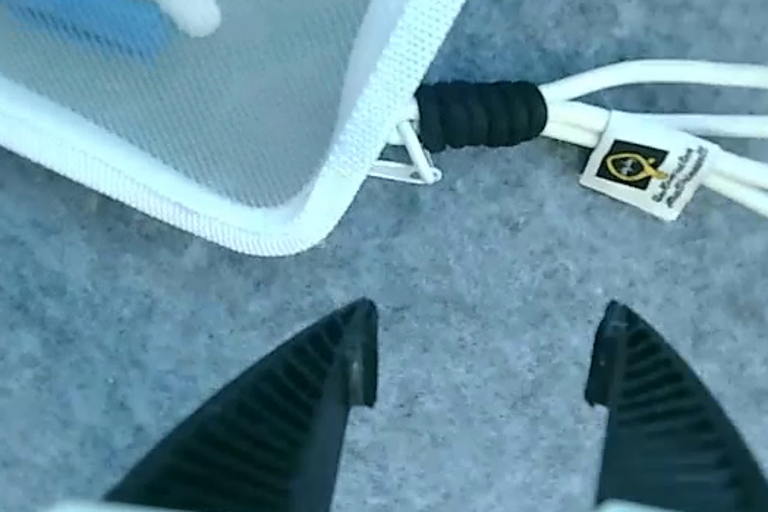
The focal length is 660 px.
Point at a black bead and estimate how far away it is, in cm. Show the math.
Pixel: (480, 113)
Edges: (419, 118), (547, 108)
Size in the image = √((547 − 419)² + (118 − 108)²) = 128 px
Actual size ≈ 3.4 cm
Distance = focal length × actual size / size in the image = 660 × 3.4 / 128 = 17.5 cm
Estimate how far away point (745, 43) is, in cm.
18.5
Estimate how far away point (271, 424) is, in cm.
9.7
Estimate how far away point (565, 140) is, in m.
0.18
